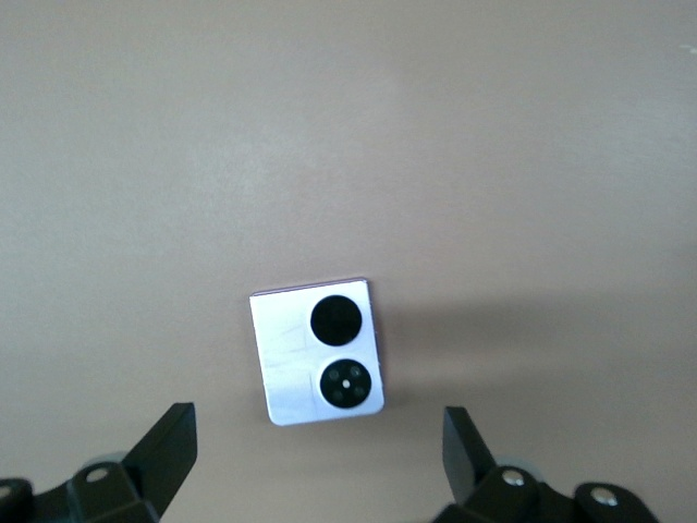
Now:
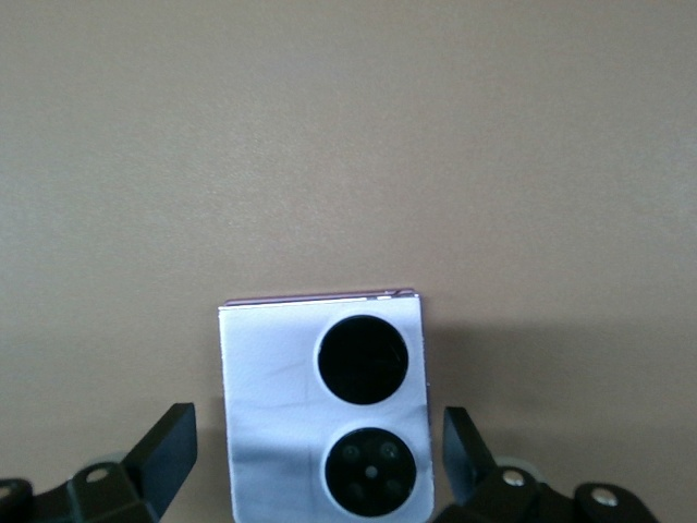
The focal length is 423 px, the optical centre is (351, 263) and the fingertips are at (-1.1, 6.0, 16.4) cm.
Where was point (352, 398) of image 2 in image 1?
[332, 343]
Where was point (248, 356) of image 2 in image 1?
[270, 324]
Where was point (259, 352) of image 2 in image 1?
[277, 321]
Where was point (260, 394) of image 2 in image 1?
[279, 346]
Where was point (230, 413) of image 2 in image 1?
[262, 358]
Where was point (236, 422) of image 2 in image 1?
[266, 362]
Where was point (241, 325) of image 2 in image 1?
[264, 306]
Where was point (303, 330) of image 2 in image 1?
[301, 306]
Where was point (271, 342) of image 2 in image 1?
[283, 315]
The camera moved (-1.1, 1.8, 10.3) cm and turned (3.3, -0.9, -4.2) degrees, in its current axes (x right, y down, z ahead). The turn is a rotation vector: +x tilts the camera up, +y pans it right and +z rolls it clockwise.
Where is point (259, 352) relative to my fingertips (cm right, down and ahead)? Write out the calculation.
Match in image 1: (277, 321)
Lens distortion: small
Corrected for the turn = (277, 321) rotated by (-3.3, 0.9, 4.2) degrees = (278, 340)
Disparity in x = 278 − 259 = 19 px
Pixels from centre = 278 − 351 = -73 px
Depth = (focal length × move right − pixels from centre × move ahead) ÷ disparity = (423 × (-1.1) − (-73) × 10.3) ÷ 19 = (-465.3 − (-751.9)) ÷ 19 = 286.6 ÷ 19 = 15.1 cm
Right of the camera = (x − centre x) × depth ÷ focal length = (259 − 351) × 15.1 ÷ 423 = -3.3 cm
Down from the camera = (y − centre y) × depth ÷ focal length = (352 − 263) × 15.1 ÷ 423 = 3.2 cm
Offset = (right, down, depth) − fingertips = (-3.3, 3.2, 15.1) − (-1.1, 6.0, 16.4) = (-2.2, -2.8, -1.3) cm
Is that point where the fingertips would close? no
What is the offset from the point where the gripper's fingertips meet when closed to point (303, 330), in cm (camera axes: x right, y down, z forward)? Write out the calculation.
Match in image 1: (301, 306)
Lens distortion: small
Corrected for the turn = (301, 306) rotated by (-3.3, 0.9, 4.2) degrees = (303, 327)
Disparity in y = 327 − 330 = -3 px, too small to triangulate
Depth ≈ 14.4 cm
Right of the camera = (x − centre x) × depth ÷ focal length = (303 − 351) × 14.4 ÷ 423 = -1.6 cm
Down from the camera = (y − centre y) × depth ÷ focal length = (330 − 263) × 14.4 ÷ 423 = 2.3 cm
Offset = (right, down, depth) − fingertips = (-1.6, 2.3, 14.4) − (-1.1, 6.0, 16.4) = (-0.5, -3.7, -2.0) cm
Is that point where the fingertips would close? no
